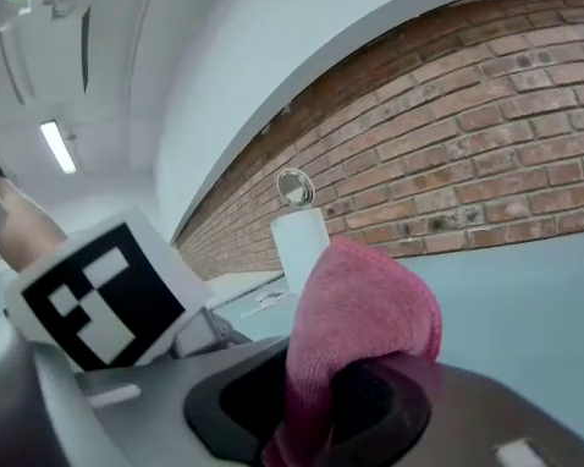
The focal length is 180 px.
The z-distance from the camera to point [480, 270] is 245 millimetres.
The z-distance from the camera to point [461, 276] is 259 millimetres.
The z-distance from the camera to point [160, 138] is 2002 millimetres.
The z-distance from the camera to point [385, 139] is 461 millimetres.
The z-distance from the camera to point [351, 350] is 72 millimetres.
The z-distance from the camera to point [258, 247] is 1045 millimetres.
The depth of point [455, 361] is 119 millimetres.
